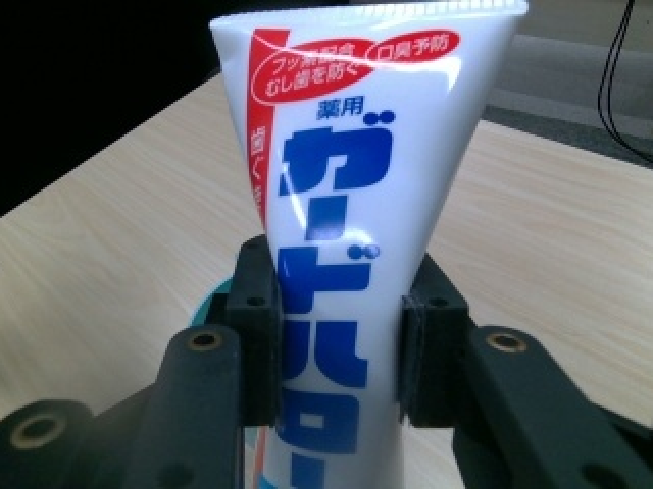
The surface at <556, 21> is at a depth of 50 inches.
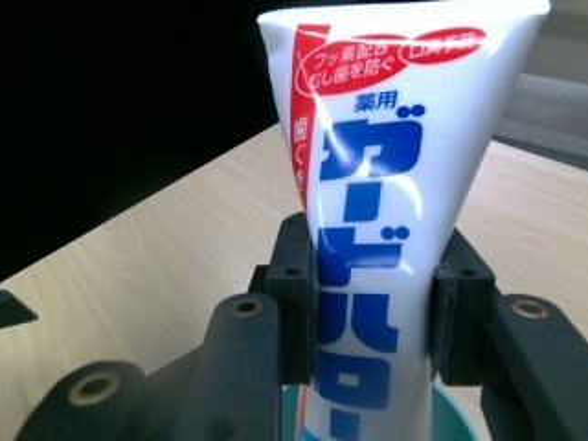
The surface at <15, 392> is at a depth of 13 inches.
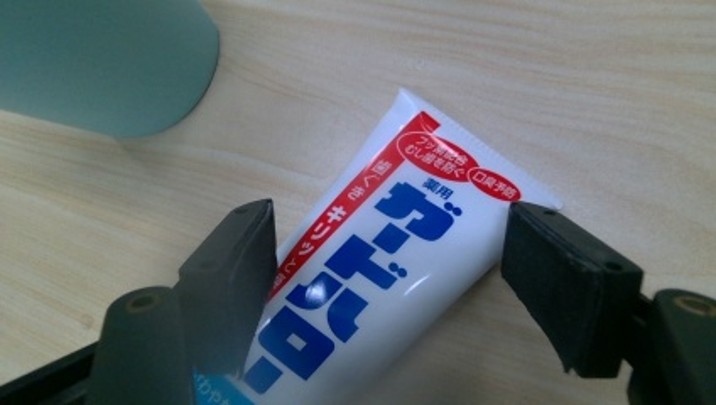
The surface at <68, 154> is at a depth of 6 inches.
